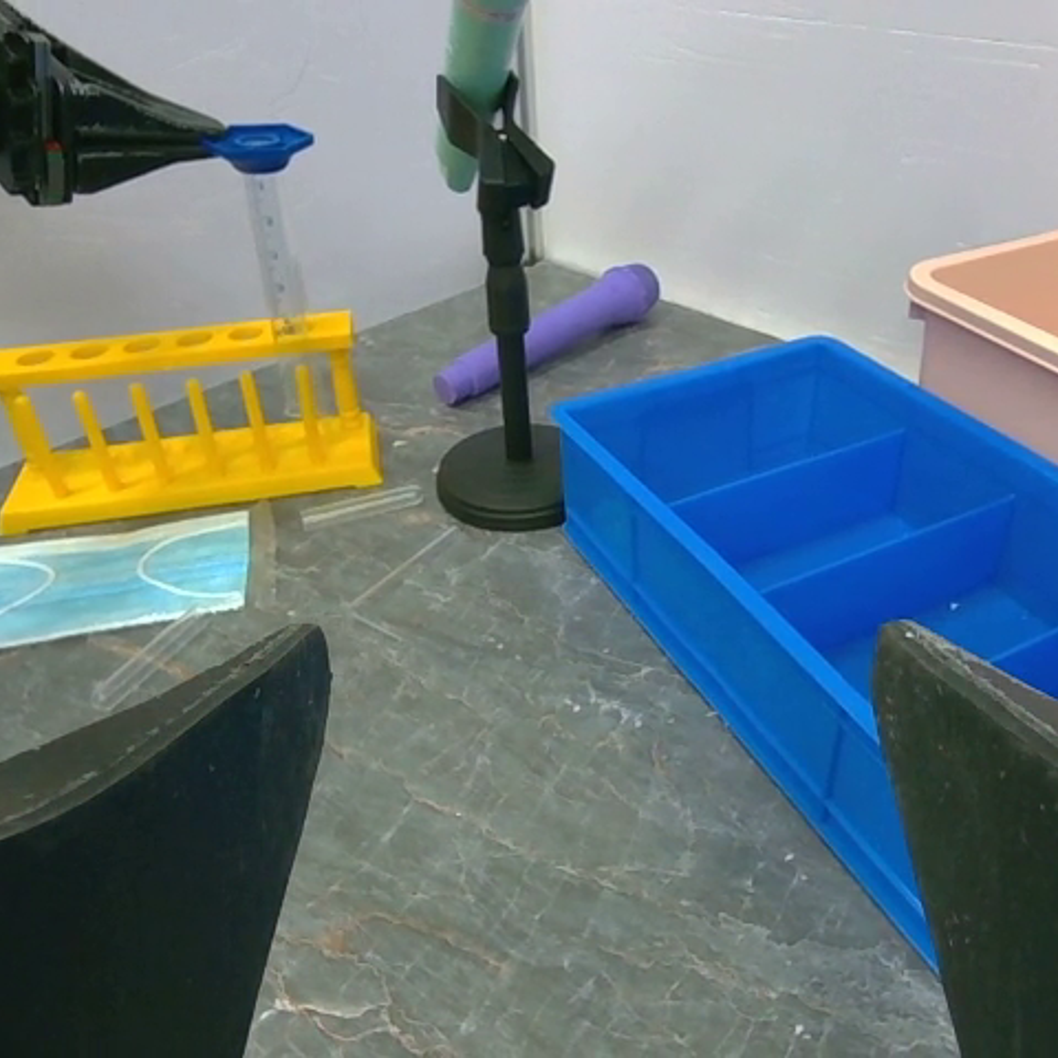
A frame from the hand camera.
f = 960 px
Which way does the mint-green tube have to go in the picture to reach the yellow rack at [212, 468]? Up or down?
down
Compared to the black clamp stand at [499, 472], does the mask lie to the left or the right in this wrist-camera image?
left
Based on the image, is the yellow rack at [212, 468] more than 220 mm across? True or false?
False.
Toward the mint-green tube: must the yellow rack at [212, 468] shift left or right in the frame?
right
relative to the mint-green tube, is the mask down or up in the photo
down
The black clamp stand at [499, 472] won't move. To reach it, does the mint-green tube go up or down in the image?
down
